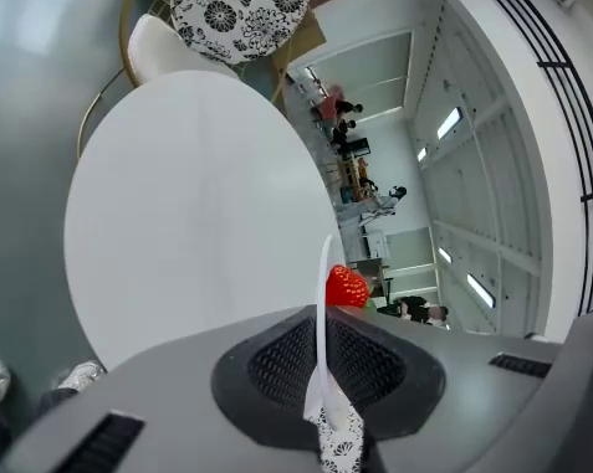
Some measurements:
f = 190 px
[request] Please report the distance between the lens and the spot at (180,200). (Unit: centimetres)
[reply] approximately 14.0 cm
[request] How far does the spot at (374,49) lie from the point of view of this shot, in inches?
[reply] approximately 84.8 in
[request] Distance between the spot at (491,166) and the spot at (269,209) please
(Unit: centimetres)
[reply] approximately 329.3 cm
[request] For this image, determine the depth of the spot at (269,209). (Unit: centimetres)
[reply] approximately 25.1 cm
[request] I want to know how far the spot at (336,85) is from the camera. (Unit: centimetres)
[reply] approximately 317.9 cm
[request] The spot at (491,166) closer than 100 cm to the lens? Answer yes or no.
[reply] no
